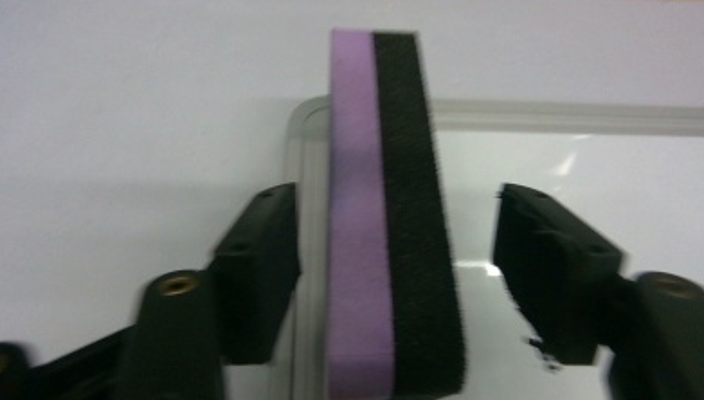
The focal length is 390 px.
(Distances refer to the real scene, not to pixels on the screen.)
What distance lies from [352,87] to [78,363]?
8.8 cm

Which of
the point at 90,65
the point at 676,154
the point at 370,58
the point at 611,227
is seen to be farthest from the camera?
the point at 90,65

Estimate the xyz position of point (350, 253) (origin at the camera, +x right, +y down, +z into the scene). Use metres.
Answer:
(0.000, 0.012, 0.086)

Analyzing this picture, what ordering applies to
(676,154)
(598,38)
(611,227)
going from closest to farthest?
(611,227) → (676,154) → (598,38)

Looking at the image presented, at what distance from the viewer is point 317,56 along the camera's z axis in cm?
20.3

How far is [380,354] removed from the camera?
7.5 centimetres

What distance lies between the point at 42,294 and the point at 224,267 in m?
0.109

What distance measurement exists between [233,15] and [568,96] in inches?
7.27

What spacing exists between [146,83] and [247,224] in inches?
5.81

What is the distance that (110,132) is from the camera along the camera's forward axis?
0.567 ft

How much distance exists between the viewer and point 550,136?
0.171 m

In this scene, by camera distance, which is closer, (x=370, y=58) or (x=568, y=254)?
(x=568, y=254)

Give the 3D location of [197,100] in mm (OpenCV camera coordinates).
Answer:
(-73, -47, 184)

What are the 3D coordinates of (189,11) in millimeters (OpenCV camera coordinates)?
(-90, -104, 216)

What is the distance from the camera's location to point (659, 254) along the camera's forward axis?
0.145 m

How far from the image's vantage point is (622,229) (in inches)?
5.86

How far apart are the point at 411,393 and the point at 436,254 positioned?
0.029 meters

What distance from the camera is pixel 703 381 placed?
0.046 metres

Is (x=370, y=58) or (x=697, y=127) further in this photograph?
(x=697, y=127)

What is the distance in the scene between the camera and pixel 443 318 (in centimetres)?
7.9

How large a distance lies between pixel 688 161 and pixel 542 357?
11.9cm

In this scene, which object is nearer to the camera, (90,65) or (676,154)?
(676,154)

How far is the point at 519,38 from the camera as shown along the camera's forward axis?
0.715 feet
